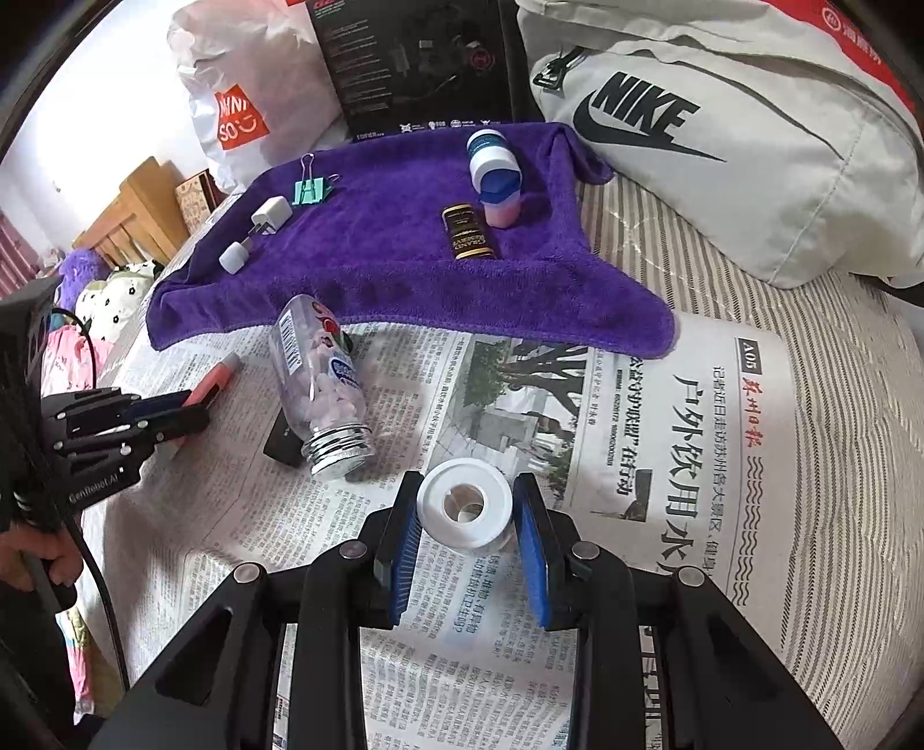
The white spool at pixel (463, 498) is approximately 2.8 cm in width.
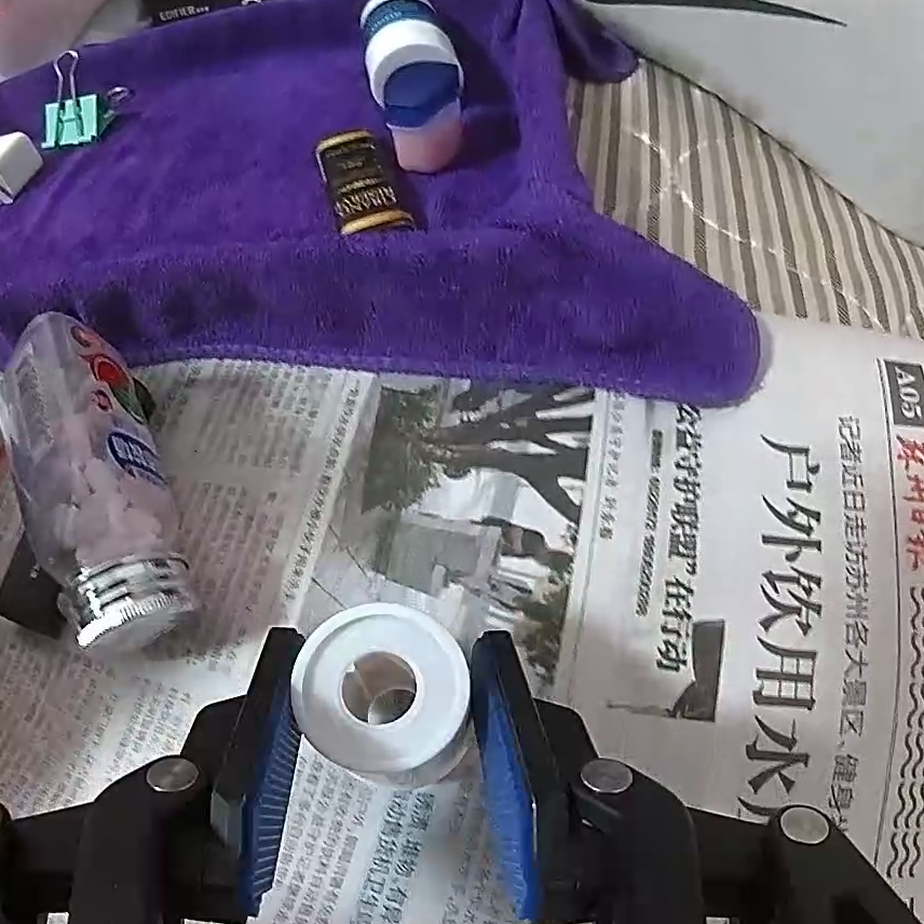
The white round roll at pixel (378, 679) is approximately 2.8 cm in width.
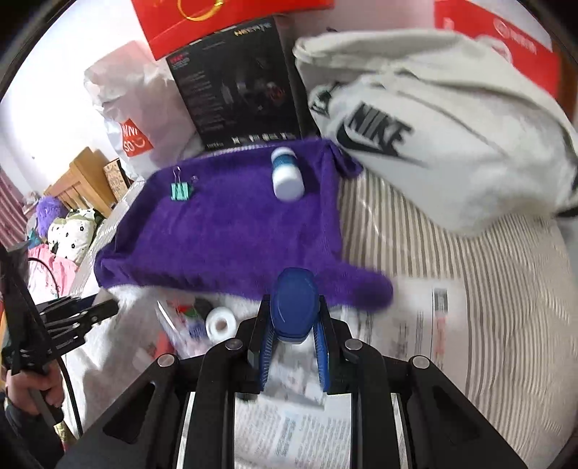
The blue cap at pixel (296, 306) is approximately 2.2 cm in width.
